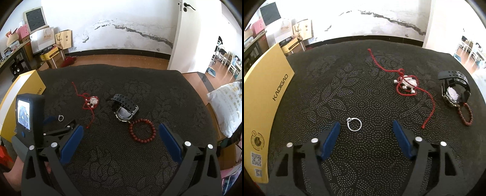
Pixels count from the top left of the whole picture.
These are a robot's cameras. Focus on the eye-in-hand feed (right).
Input: Looking at this photo, what's the depth of the dark dotted cloth located at (365, 166) in millimeters?
Output: 91 millimeters
Input: Could you check if pixel (371, 119) is closer to the camera than 300 millimeters? True or false?
Output: true
Input: Check which of the silver charm located at (406, 84) and pixel (382, 148) is farther from the camera.
Output: the silver charm located at (406, 84)
Input: How distant is the silver charm located at (406, 84) from pixel (405, 61) in millimeters?
Output: 87 millimeters
